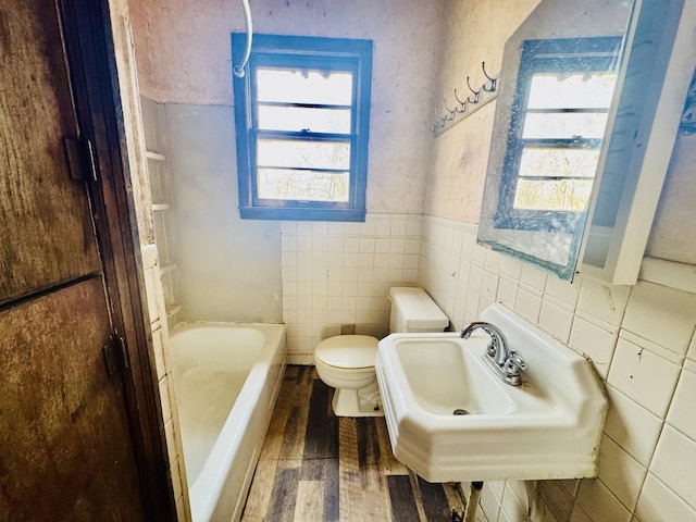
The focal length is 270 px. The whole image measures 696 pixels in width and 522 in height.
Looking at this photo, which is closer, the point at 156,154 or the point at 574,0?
the point at 574,0

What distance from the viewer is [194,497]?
853mm

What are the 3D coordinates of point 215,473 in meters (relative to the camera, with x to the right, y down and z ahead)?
(-0.46, 0.74, 0.95)

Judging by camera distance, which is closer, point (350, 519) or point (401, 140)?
point (350, 519)

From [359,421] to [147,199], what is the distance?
156 cm

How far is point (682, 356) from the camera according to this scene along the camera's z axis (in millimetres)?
471

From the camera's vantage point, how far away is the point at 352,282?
6.30 feet

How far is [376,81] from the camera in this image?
5.52 feet

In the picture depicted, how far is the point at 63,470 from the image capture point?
0.42 meters

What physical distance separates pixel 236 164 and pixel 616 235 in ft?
6.03

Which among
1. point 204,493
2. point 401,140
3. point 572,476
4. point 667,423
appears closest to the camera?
point 667,423

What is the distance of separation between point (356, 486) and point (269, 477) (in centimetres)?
40

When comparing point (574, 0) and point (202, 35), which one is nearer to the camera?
point (574, 0)

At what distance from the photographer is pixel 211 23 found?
1572 mm

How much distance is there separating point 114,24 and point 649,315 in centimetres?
110

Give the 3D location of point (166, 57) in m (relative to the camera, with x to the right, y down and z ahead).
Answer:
(-1.08, -1.21, 1.61)

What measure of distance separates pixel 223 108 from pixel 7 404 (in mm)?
1784

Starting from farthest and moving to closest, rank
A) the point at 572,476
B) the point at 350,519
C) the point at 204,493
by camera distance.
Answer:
1. the point at 350,519
2. the point at 204,493
3. the point at 572,476

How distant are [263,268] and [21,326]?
5.11ft

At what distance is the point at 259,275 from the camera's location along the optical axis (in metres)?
1.93

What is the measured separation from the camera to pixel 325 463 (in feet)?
4.37

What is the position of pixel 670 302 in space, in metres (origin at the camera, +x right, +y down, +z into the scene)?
(0.58, 0.08, 0.49)

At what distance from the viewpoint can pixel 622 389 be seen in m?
0.57
